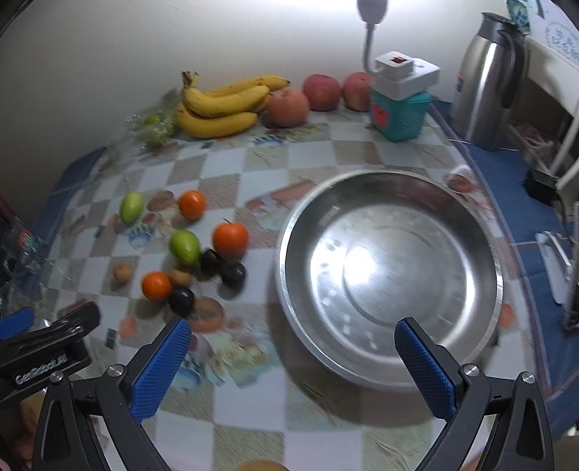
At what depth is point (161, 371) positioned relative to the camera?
0.238ft

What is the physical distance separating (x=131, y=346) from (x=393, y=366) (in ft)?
0.903

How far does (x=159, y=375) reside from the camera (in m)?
0.071

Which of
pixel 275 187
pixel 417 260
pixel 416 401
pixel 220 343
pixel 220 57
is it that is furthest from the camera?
pixel 220 57

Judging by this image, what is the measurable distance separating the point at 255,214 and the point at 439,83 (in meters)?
0.536

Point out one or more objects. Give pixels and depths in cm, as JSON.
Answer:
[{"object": "steel basin", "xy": [391, 275], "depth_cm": 22.6}]

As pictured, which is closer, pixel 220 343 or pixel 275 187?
pixel 220 343

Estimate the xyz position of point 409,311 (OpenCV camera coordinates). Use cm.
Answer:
(11.6, 7.2, 20.3)

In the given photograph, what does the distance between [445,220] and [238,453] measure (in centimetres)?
32.8

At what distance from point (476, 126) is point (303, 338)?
0.462 m

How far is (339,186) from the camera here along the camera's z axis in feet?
0.859

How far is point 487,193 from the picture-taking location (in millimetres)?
267

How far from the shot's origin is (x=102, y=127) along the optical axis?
1.592 feet

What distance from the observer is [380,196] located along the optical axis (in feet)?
0.888

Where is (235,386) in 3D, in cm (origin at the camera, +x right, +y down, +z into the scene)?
(-5.0, 13.6, 18.4)

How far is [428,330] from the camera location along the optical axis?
0.620ft

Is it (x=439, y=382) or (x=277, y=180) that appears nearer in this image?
(x=439, y=382)

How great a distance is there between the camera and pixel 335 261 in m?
0.243
